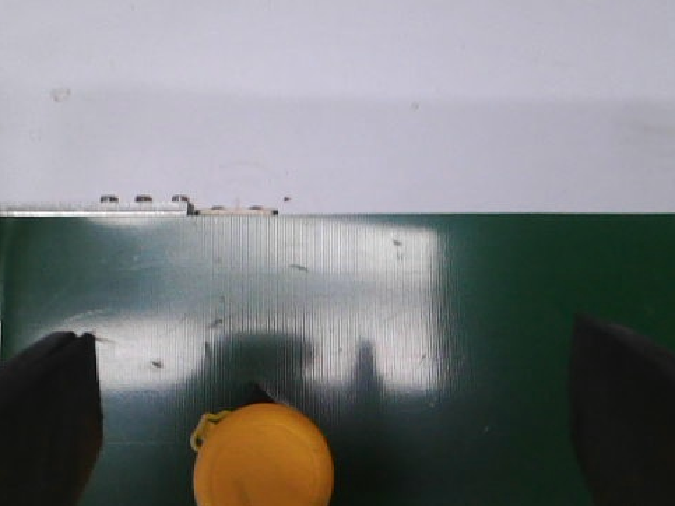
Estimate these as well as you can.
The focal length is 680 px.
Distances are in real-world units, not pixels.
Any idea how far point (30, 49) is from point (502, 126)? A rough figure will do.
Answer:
About 24 centimetres, straight-line.
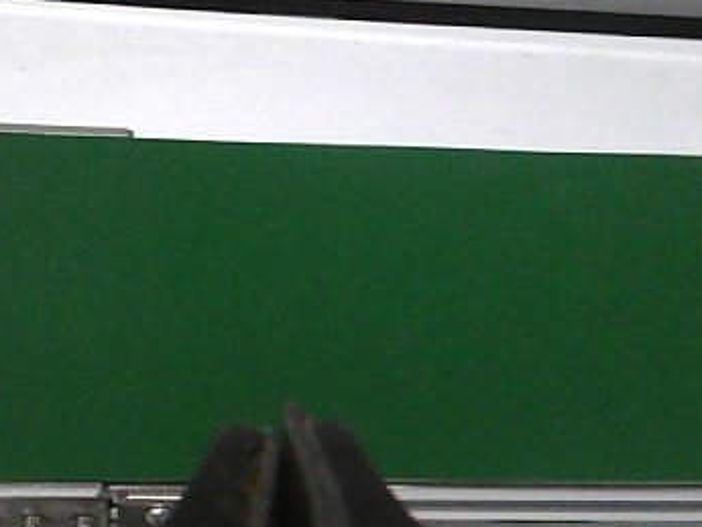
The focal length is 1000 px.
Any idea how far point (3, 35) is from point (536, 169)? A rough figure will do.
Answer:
About 29 centimetres, straight-line.
